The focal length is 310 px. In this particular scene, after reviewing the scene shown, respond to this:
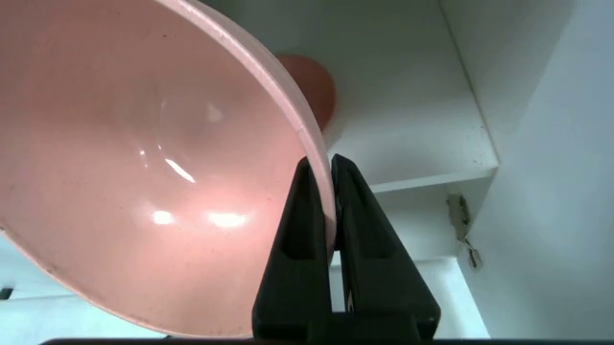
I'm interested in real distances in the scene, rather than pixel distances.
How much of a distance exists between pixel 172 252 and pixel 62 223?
5.1 cm

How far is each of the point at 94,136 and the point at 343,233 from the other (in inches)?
5.22

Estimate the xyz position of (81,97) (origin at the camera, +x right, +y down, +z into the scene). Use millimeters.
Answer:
(-100, -34, 139)

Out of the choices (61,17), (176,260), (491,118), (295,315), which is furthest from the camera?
(491,118)

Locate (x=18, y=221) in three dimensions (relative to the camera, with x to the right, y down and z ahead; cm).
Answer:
(-12.4, 2.2, 13.5)

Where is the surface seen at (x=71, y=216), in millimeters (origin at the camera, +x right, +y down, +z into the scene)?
(-112, 21, 149)

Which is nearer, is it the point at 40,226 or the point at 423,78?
the point at 40,226

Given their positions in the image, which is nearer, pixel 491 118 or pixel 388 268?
pixel 388 268

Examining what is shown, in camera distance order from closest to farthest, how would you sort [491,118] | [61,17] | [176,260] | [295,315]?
[295,315] → [61,17] → [176,260] → [491,118]

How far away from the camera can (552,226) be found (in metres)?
0.229

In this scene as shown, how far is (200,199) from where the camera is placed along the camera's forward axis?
0.167 meters

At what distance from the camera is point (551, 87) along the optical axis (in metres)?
0.199

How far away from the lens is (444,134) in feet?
1.017

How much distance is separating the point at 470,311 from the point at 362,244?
1.664ft

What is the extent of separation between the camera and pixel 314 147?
82mm

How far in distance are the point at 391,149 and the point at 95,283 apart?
0.269 meters

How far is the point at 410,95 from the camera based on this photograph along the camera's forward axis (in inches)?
13.23

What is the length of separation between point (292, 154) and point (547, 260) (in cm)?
24.1

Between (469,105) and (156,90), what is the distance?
11.36 inches

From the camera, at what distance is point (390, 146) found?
1.062 feet

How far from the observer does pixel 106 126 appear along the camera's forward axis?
0.494ft

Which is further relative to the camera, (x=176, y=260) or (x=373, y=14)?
(x=373, y=14)

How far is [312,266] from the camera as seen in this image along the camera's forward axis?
7.7cm
